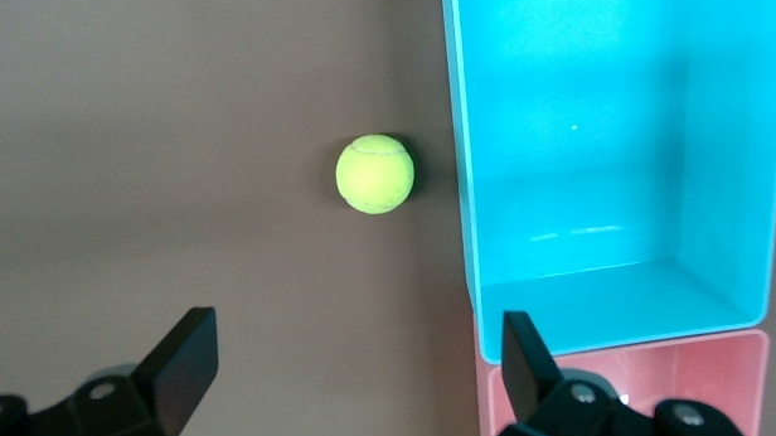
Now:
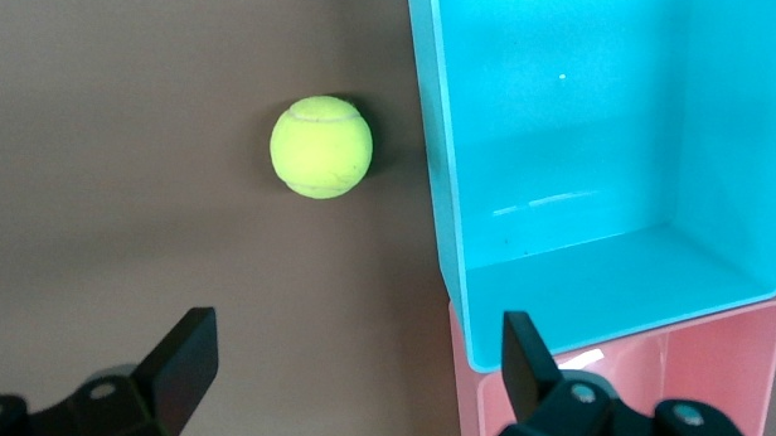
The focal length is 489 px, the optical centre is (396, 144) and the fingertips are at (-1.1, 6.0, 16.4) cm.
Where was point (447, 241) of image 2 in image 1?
[470, 257]
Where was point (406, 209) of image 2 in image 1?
[440, 230]
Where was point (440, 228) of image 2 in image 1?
[466, 247]
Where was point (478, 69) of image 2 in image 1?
[501, 118]
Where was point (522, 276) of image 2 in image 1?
[534, 293]
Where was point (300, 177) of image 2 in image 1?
[357, 195]
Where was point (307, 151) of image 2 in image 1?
[363, 176]
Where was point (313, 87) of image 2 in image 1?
[371, 127]
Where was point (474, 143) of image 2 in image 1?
[497, 178]
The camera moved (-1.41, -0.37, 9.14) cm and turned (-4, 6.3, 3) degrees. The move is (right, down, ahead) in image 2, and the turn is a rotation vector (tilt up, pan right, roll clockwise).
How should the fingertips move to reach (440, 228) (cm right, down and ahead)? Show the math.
Match in image 1: (466, 247)
Lens distortion: small
Without the rotation = (466, 247) rotated by (4, -6.3, -3) degrees = (416, 209)
Parallax in x = 416 − 440 = -24 px
Pixels from centre = 416 − 396 = 20 px
Depth = (focal length × move right − pixels from centre × move ahead) / parallax = (489 × (-1.41) − 20 × 9.14) / (-24) = (-689.49 − 182.8) / (-24) = -872.29 / (-24) = 36.3 cm
Right of the camera = (x − centre x) × depth / focal length = (440 − 396) × 36.3 / 489 = 3.3 cm
Down from the camera = (y − centre y) × depth / focal length = (228 − 144) × 36.3 / 489 = 6.2 cm
Offset = (right, down, depth) − fingertips = (3.3, 6.2, 36.3) − (-1.1, 6.0, 16.4) = (4.4, 0.2, 19.9) cm
Between the fingers? no
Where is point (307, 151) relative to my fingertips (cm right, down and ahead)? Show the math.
Match in image 1: (363, 176)
Lens distortion: small
Without the rotation = (363, 176) rotated by (4, -6.3, -3) degrees = (309, 145)
Parallax in y = 145 − 151 = -6 px, too small to triangulate
Depth ≈ 29.4 cm
Right of the camera = (x − centre x) × depth / focal length = (307 − 396) × 29.4 / 489 = -5.4 cm
Down from the camera = (y − centre y) × depth / focal length = (151 − 144) × 29.4 / 489 = 0.4 cm
Offset = (right, down, depth) − fingertips = (-5.4, 0.4, 29.4) − (-1.1, 6.0, 16.4) = (-4.3, -5.6, 13.0) cm
Between the fingers? no
